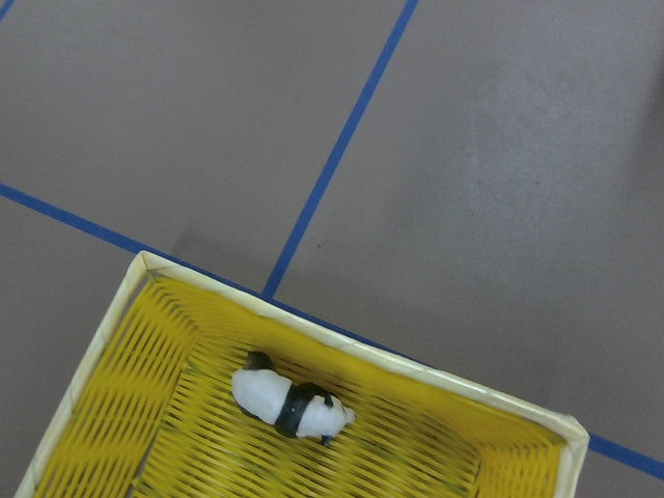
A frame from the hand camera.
**Question:** Depth estimate for pixel (572,29), please. In inches, please. No need to be exact. Don't use digits.
**Answer:** Sixteen inches

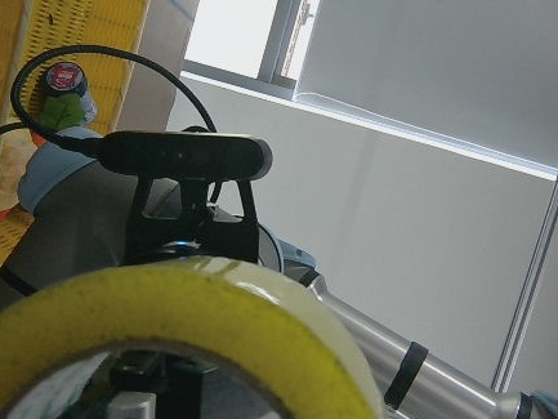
**Question:** Depth estimate for pixel (438,280), please. In inches, please. No need to be exact. Don't use digits.
**Answer:** Ninety-three inches

